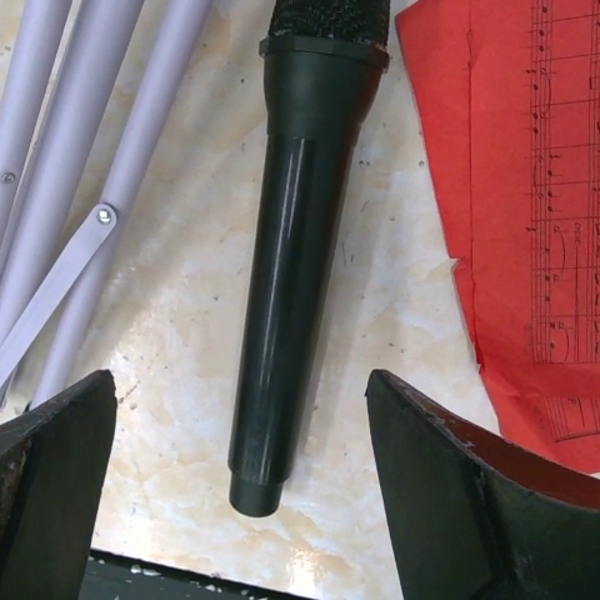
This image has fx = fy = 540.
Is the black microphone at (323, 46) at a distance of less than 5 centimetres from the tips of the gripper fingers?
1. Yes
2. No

2.

